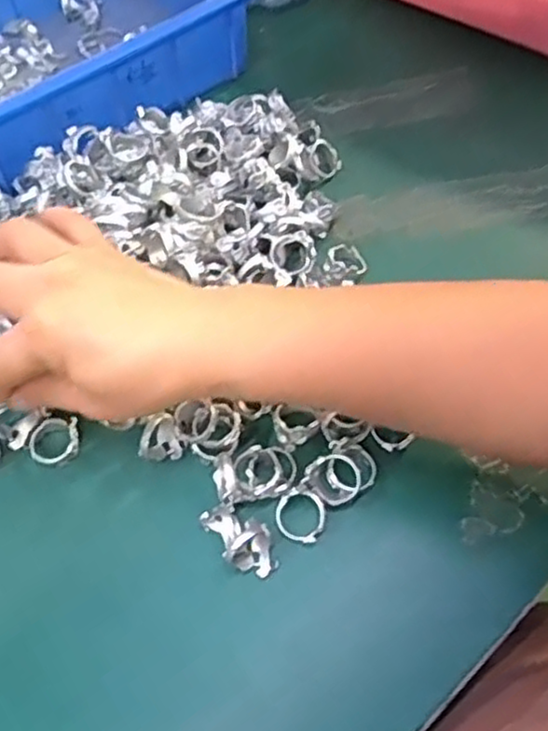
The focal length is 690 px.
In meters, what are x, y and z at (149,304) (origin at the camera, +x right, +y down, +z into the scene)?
(-0.054, -0.026, 0.298)

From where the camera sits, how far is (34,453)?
36.6 centimetres

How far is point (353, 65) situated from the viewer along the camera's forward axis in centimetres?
54.7

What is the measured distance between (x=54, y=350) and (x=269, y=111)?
26.1cm

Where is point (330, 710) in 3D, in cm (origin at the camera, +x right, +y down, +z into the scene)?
(2.6, 15.8, 32.1)

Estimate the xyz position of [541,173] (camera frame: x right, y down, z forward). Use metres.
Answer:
(0.181, -0.130, 0.469)

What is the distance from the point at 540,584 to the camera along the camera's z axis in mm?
343

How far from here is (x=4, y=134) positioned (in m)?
0.428

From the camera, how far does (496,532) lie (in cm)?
35.0

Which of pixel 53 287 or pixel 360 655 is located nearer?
pixel 53 287

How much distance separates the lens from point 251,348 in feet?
0.963

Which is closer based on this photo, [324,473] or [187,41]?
[324,473]

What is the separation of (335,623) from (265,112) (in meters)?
0.325

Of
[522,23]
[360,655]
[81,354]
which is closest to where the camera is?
[81,354]

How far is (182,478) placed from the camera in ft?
1.198

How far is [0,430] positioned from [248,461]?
0.439ft

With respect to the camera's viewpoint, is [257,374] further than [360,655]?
No

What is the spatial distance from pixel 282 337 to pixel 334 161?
0.723ft

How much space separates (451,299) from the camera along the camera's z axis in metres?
0.299

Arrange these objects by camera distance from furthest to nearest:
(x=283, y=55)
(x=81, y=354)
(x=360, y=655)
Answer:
1. (x=283, y=55)
2. (x=360, y=655)
3. (x=81, y=354)

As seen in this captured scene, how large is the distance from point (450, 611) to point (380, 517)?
0.178ft

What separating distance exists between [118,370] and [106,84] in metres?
0.247

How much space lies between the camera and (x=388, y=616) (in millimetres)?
333
